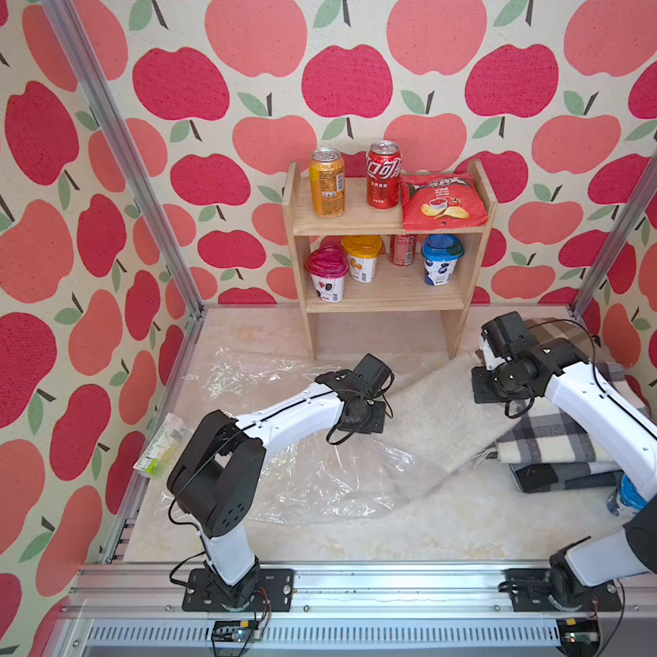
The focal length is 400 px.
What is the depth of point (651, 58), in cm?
78.6
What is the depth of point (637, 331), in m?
1.004
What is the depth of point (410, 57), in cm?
79.2
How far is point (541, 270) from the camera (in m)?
1.178
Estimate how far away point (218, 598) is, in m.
0.695
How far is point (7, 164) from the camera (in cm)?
60.6
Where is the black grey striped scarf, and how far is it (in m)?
(530, 478), 0.850 m
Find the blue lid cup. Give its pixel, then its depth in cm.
(441, 253), 92.1 cm
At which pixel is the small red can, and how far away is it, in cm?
(403, 248), 98.0 cm
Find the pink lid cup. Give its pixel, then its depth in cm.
(327, 266), 87.6 cm
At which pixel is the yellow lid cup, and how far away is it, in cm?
(362, 252), 92.4 cm
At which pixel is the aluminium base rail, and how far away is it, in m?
(348, 605), 0.754 m
